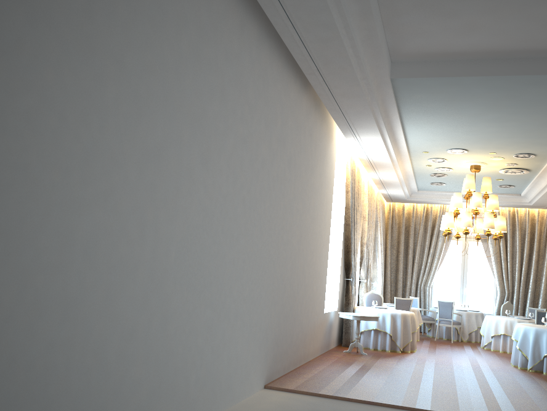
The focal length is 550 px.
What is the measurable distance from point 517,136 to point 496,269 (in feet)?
24.6

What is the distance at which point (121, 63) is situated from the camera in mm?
3623

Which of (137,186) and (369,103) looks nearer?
(137,186)

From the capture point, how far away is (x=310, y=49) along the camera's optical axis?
644 centimetres

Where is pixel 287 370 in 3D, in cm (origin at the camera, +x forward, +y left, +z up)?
(797, -21, -242)

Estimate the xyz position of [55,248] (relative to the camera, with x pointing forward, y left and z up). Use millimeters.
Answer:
(3083, 1231, -242)

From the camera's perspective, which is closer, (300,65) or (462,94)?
(300,65)

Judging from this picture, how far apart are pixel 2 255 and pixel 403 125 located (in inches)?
332

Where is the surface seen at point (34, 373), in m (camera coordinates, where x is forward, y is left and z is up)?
(2.96, 1.30, -0.91)

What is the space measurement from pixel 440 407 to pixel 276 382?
2.07m

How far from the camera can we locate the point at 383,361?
9.89 metres

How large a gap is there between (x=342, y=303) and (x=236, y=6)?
319 inches

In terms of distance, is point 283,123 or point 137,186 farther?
point 283,123

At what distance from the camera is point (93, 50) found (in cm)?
335

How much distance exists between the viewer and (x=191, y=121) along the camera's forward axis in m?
4.65

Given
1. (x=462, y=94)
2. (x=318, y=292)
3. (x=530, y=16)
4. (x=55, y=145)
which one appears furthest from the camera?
(x=318, y=292)

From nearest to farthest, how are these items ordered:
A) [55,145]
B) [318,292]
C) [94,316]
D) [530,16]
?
1. [55,145]
2. [94,316]
3. [530,16]
4. [318,292]

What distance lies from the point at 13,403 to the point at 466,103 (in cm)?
771

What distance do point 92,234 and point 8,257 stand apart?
27.0 inches

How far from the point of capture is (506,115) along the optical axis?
900 centimetres

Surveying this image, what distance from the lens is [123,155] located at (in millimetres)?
3693

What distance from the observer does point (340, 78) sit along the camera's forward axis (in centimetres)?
727

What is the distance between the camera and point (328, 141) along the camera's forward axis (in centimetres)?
985
